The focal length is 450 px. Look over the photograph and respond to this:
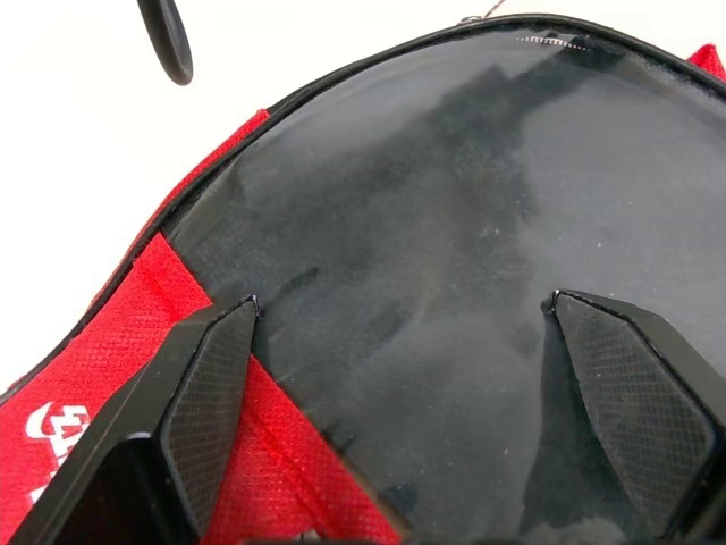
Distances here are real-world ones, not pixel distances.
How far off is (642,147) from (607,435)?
84 mm

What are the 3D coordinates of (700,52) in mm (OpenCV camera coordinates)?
(114, -74, 148)

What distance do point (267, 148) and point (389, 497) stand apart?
93mm

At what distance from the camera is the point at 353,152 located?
0.413 feet

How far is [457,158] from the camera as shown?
0.408ft

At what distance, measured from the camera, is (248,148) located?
0.125m

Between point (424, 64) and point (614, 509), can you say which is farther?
point (424, 64)

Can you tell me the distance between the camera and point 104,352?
9.7 cm

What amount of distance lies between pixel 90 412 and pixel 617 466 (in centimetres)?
10.3

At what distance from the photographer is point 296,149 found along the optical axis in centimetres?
12.5

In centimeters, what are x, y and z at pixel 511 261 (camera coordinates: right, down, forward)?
(3.8, -0.3, 11.0)

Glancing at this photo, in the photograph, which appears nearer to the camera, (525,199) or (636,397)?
(636,397)

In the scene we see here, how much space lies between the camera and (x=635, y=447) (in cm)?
7.3

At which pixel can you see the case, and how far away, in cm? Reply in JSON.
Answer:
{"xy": [137, 376], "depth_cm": 6.9}

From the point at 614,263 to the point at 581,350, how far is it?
0.100 feet

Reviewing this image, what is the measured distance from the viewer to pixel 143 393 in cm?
6.5

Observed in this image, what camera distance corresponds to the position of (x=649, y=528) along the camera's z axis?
7.0 centimetres
